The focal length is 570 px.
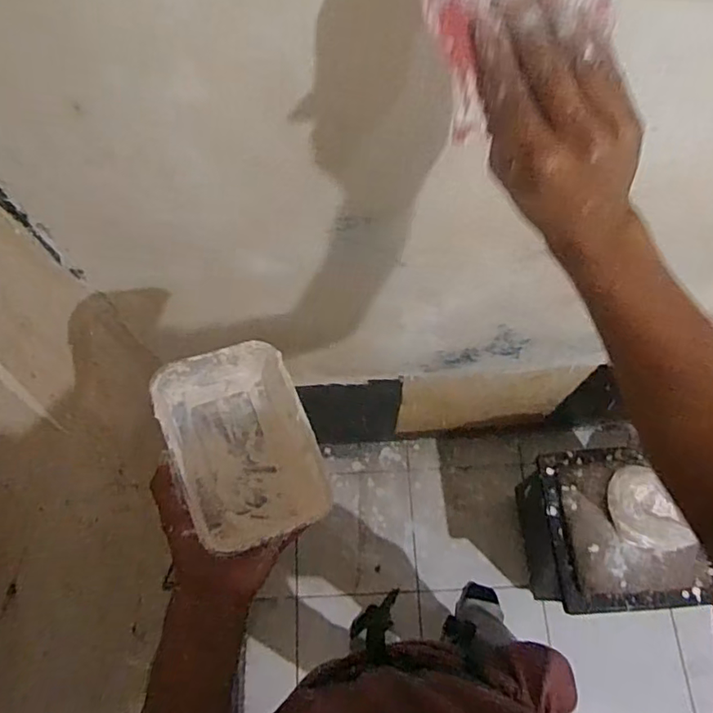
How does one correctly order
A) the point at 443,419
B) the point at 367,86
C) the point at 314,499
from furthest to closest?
the point at 443,419
the point at 314,499
the point at 367,86

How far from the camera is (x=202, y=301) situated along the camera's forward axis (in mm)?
733

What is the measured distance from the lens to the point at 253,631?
1.318 metres

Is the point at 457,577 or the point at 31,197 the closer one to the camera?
the point at 31,197

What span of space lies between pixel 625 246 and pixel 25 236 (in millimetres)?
557

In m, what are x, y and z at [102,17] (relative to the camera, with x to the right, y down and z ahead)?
(-0.170, -0.227, 0.381)

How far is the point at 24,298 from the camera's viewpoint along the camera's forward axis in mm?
573

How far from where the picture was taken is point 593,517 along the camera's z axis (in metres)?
1.042

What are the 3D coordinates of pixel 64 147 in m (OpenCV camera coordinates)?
(-0.246, -0.176, 0.479)

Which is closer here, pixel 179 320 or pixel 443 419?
pixel 179 320

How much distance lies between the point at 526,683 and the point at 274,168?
53.8cm

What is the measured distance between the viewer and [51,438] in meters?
0.609

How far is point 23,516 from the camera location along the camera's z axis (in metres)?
0.557

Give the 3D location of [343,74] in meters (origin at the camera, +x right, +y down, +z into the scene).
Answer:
(-0.010, -0.217, 0.438)

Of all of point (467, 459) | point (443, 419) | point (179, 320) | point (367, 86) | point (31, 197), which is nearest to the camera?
point (367, 86)

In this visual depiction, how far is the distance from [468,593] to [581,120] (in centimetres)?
126.3

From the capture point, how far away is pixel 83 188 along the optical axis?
0.530 m

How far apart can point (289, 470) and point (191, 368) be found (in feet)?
0.415

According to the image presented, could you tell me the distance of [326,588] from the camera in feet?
4.441

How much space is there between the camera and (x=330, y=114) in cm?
47.4

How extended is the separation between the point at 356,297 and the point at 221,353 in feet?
0.969

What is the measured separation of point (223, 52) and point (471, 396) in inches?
37.57
